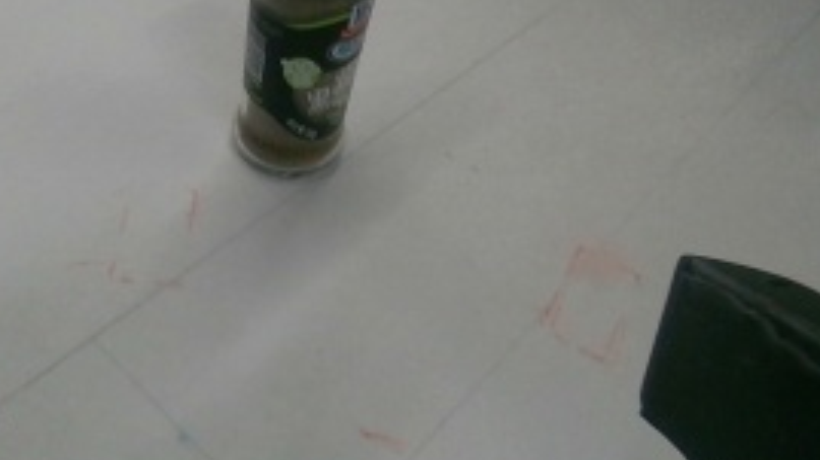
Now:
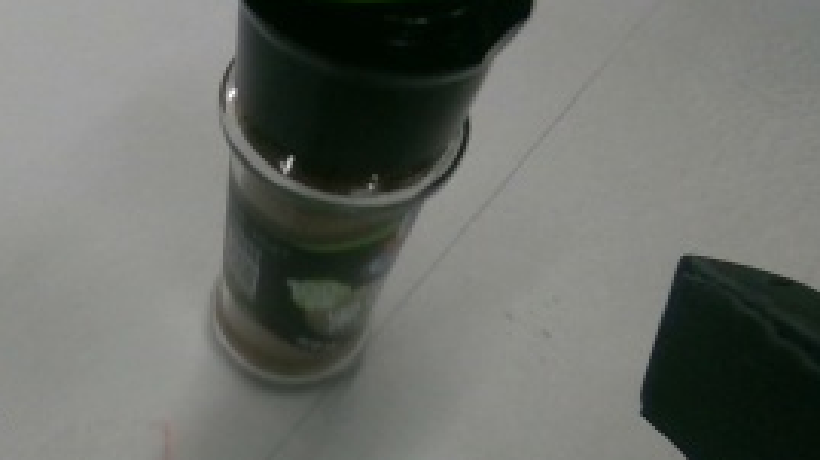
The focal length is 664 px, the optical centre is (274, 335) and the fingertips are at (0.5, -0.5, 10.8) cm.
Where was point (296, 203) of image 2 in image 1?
out of view
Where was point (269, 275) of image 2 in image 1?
[271, 58]
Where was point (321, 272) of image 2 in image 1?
[303, 51]
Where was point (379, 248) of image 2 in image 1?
[339, 36]
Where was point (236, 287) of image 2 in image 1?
[250, 83]
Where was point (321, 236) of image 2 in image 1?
[303, 17]
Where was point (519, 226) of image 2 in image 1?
[466, 103]
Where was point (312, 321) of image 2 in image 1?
[297, 100]
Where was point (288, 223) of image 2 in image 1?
[282, 10]
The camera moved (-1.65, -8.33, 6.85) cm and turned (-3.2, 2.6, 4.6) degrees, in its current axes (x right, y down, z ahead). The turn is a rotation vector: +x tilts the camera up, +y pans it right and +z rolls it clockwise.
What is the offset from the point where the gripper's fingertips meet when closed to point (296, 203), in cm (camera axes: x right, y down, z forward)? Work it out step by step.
In image 1: out of view, so can't triangulate
Estimated depth: about 11.0 cm
Right of the camera = (x - centre x) * depth / focal length = (296 - 274) * 11.0 / 664 = 0.4 cm
Down from the camera = (y - centre y) * depth / focal length = (203 - 335) * 11.0 / 664 = -2.2 cm
Offset = (right, down, depth) - fingertips = (0.4, -2.2, 11.0) - (0.5, -0.5, 10.8) = (-0.1, -1.7, 0.2) cm
If I closed now, would that point be between the fingertips? maybe
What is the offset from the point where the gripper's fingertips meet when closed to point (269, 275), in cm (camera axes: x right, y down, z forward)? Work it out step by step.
In image 1: (271, 58)
Lens distortion: small
With the camera's turn undone = (271, 58) rotated by (3.2, -2.6, -4.6) degrees = (216, 15)
Disparity in y = 15 - 275 = -260 px
Pixels from centre = 15 - 335 = -320 px
Depth = (focal length * move down - pixels from centre * move ahead) / disparity = (664 * (-8.33) - (-320) * 6.85) / (-260) = (-5531.12 - (-2192)) / (-260) = -3339.12 / (-260) = 12.8 cm
Right of the camera = (x - centre x) * depth / focal length = (269 - 274) * 12.8 / 664 = -0.1 cm
Down from the camera = (y - centre y) * depth / focal length = (275 - 335) * 12.8 / 664 = -1.2 cm
Offset = (right, down, depth) - fingertips = (-0.1, -1.2, 12.8) - (0.5, -0.5, 10.8) = (-0.6, -0.7, 2.0) cm
If I closed now, would that point be between the fingertips? no
